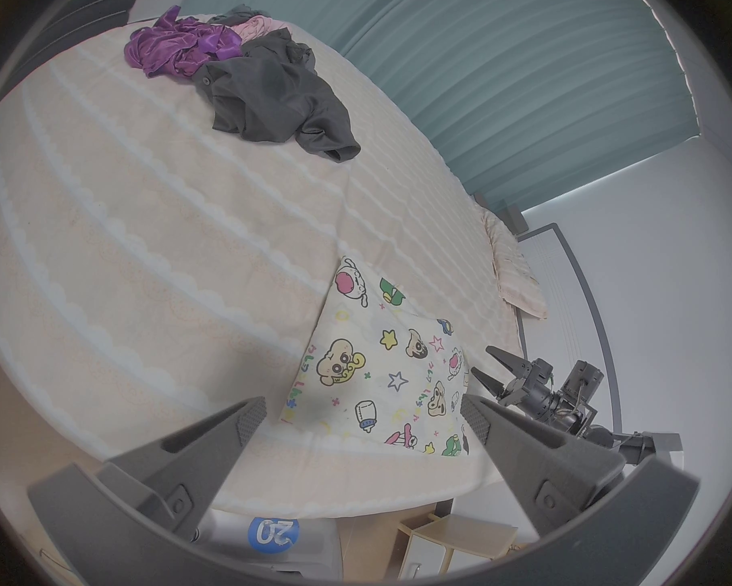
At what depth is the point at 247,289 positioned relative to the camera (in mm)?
180

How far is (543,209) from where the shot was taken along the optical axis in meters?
1.288

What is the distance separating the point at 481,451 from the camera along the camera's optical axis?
0.381 meters

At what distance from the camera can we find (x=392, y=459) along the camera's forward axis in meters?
0.222

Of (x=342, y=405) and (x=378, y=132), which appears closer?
(x=342, y=405)

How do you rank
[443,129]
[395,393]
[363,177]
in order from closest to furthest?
[395,393]
[363,177]
[443,129]

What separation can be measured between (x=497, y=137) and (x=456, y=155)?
316mm

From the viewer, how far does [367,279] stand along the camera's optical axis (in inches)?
9.67

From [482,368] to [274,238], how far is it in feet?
1.851

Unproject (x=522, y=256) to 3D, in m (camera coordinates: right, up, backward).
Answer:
(1.026, 0.245, -1.166)

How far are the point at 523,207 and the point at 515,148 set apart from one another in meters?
0.550

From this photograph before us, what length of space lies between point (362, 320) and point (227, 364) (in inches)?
5.28

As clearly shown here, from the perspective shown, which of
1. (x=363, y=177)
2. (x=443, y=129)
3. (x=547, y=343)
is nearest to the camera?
(x=363, y=177)

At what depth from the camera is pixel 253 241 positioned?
197mm

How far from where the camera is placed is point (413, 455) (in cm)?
24.6

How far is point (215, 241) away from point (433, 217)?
54.4cm

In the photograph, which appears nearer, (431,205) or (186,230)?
(186,230)

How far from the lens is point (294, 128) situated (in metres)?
0.256

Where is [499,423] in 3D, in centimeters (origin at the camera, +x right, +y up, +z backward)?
(5.2, -5.0, -6.4)

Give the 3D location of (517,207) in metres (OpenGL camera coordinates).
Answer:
(1.263, 0.716, -1.444)

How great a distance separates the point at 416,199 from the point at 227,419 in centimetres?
57.6

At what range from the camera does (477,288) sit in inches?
25.18

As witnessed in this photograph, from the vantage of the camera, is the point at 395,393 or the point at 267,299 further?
the point at 395,393
